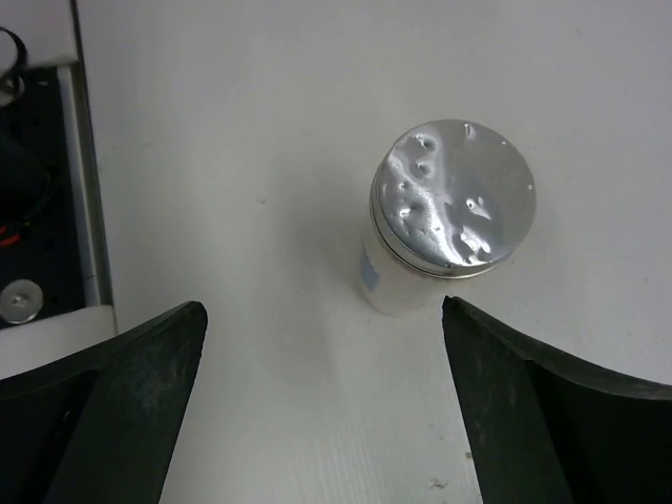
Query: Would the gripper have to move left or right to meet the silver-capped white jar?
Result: right
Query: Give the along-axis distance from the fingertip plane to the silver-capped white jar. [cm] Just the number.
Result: 2.1
